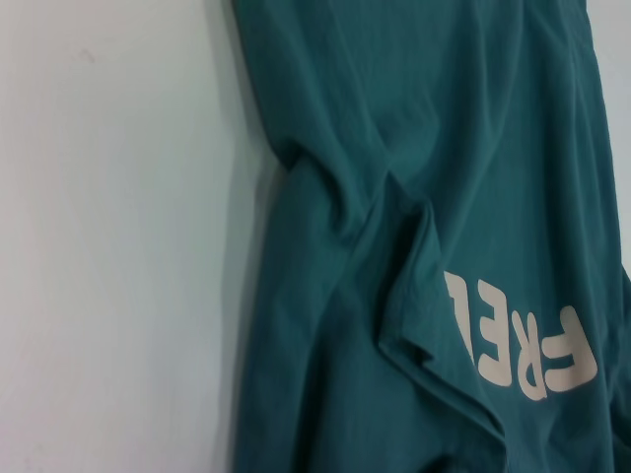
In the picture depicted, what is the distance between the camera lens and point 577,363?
1.197 feet

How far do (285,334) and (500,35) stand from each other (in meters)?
0.289

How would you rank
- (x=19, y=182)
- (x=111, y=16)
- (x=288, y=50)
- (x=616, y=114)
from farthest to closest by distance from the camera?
1. (x=616, y=114)
2. (x=288, y=50)
3. (x=111, y=16)
4. (x=19, y=182)

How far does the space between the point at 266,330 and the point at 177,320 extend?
0.099 feet

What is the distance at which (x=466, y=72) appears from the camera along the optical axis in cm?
34.7

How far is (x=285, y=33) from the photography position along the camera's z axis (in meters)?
0.226

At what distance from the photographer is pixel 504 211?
1.176ft

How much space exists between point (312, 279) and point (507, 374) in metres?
0.168

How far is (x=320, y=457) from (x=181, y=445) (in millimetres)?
47

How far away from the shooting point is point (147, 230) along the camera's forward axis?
18.2 centimetres

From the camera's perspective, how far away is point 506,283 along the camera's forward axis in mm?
344

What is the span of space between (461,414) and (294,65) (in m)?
0.161

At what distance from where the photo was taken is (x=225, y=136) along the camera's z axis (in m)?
0.213

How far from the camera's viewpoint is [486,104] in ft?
1.111

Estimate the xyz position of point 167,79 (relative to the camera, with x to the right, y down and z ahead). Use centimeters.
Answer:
(-4.7, -5.3, 19.9)

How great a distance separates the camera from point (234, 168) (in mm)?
213

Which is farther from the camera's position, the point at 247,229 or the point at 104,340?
the point at 247,229

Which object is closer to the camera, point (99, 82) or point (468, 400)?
point (99, 82)

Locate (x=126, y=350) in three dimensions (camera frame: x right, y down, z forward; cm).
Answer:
(-5.1, 3.1, 16.9)

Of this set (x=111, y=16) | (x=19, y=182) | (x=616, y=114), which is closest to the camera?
(x=19, y=182)

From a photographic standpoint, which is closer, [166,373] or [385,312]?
[166,373]

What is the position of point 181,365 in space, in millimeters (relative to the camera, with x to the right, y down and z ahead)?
(-38, 38, 181)

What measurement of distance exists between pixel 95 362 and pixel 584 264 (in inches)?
12.64
